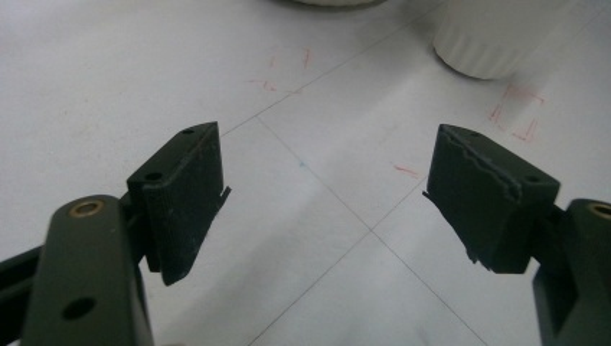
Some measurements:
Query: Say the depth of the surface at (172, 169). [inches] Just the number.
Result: 3.1
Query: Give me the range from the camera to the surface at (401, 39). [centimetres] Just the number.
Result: 23.0
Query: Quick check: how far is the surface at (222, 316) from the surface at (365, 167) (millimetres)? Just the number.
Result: 101
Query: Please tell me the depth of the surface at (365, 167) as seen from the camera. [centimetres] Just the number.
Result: 17.1
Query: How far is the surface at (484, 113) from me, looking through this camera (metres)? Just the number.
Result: 0.198
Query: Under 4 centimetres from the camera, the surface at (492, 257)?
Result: Nope.
